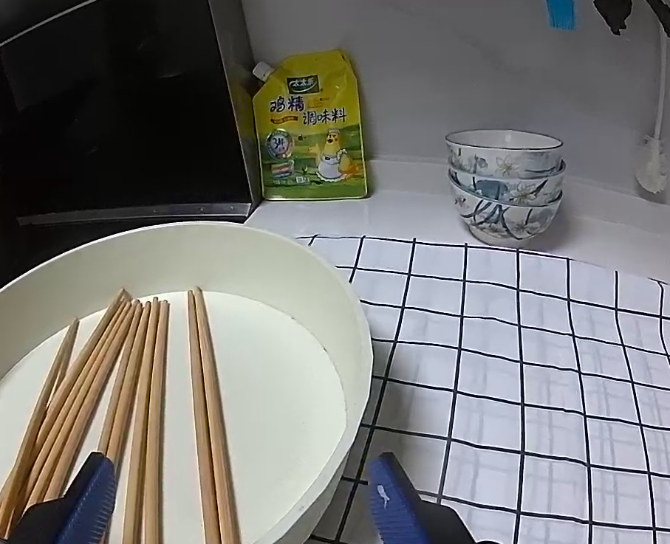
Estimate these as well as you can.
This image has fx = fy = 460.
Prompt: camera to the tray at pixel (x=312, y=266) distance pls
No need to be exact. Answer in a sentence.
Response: Measured from the camera, the tray at pixel (x=312, y=266) is 0.27 m away.

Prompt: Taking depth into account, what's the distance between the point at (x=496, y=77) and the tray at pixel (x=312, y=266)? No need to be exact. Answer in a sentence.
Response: Going straight from the point at (x=496, y=77) to the tray at pixel (x=312, y=266) covers 0.34 m.

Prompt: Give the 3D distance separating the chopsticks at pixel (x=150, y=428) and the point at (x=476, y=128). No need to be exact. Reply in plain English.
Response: Straight-line distance, the chopsticks at pixel (x=150, y=428) to the point at (x=476, y=128): 0.45 m.

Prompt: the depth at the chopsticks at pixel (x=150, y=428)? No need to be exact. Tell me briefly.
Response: The depth at the chopsticks at pixel (x=150, y=428) is 0.23 m.

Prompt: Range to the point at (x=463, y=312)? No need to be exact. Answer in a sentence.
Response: The estimated depth of the point at (x=463, y=312) from the camera is 0.34 m.

